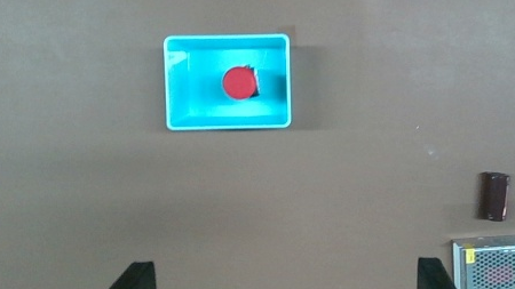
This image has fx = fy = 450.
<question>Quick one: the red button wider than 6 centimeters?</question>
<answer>Nope.</answer>
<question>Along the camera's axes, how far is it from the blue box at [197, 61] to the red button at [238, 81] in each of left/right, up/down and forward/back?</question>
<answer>6.7 centimeters to the right, 3.1 centimeters down and 7.7 centimeters back.</answer>
